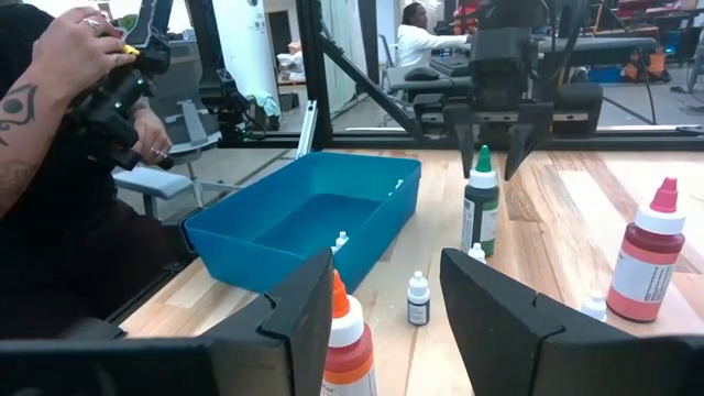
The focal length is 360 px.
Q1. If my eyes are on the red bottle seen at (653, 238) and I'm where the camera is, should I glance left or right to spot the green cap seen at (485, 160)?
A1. left

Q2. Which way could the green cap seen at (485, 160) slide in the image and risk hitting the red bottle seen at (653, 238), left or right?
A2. right

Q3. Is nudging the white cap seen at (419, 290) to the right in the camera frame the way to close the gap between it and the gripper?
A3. no

